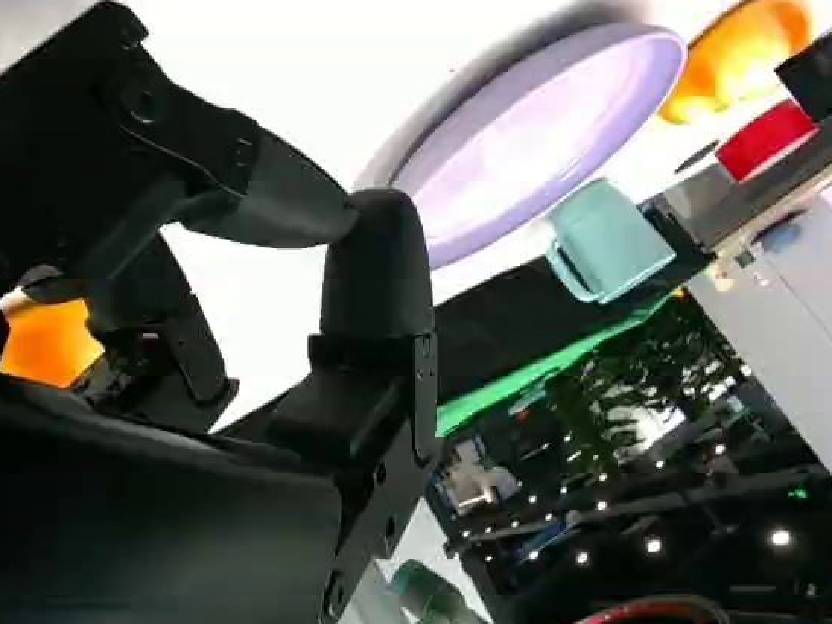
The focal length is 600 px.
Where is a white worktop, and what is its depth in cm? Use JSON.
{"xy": [321, 54], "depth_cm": 20.3}
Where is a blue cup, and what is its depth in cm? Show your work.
Pixel: (609, 253)
Endpoints: (558, 278), (641, 212)
Span in the image = sqrt((641 - 558)^2 + (278 - 212)^2) = 106 px
Physical span: about 9.4 cm
Depth = focal length * physical span / span in the image = 600 * 9.4 / 106 = 53.2 cm
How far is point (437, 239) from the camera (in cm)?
40.6
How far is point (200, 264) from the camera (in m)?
0.284
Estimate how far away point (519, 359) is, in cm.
100.5
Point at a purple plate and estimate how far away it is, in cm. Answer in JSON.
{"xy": [533, 131], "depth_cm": 34.3}
